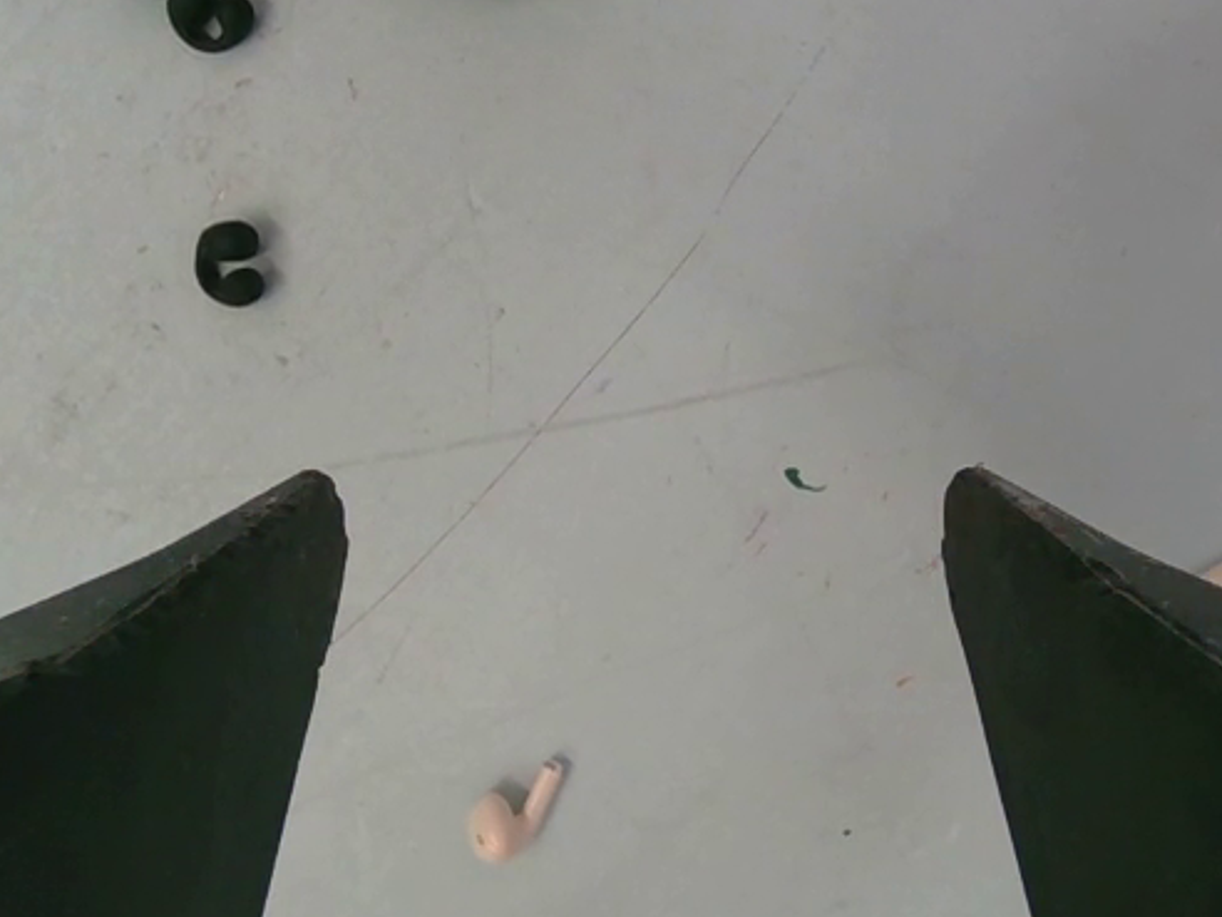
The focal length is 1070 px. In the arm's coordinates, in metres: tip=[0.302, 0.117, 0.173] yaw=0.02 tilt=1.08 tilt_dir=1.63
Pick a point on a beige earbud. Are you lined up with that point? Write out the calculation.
Beige earbud: pixel (505, 828)
Spot straight below the gripper: (688, 534)
Offset right in the picture: about -0.053 m
Offset up in the picture: about -0.081 m
Picture right, in the arm's axes = (cos(yaw), sin(yaw)) = (cos(0.02), sin(0.02)) = (1.000, 0.020)
Picture up, in the arm's axes = (-sin(yaw), cos(yaw)) = (-0.020, 1.000)
Move = offset right * picture right + offset up * picture up = -0.053 * (1.000, 0.020) + (-0.081) * (-0.020, 1.000) = (-0.051, -0.082) m
New position = tip + move = (0.302, 0.117) + (-0.051, -0.082) = (0.251, 0.035) m
Distance to move = sqrt((-0.051)^2 + (-0.082)^2) = 0.097 m
Lined up (within 0.02 m)? 0.097 >= 0.02, so no
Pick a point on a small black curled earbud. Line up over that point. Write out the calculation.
Small black curled earbud: pixel (197, 8)
Spot straight below the gripper: (688, 534)
Offset right in the picture: about -0.155 m
Offset up in the picture: about 0.167 m
Picture right, in the arm's axes = (cos(yaw), sin(yaw)) = (cos(0.02), sin(0.02)) = (1.000, 0.020)
Picture up, in the arm's axes = (-sin(yaw), cos(yaw)) = (-0.020, 1.000)
Move = offset right * picture right + offset up * picture up = -0.155 * (1.000, 0.020) + 0.167 * (-0.020, 1.000) = (-0.158, 0.164) m
New position = tip + move = (0.302, 0.117) + (-0.158, 0.164) = (0.144, 0.281) m
Distance to move = sqrt((-0.158)^2 + 0.164^2) = 0.228 m
Lined up before the move (within 0.02 m)? 0.228 >= 0.02, so no
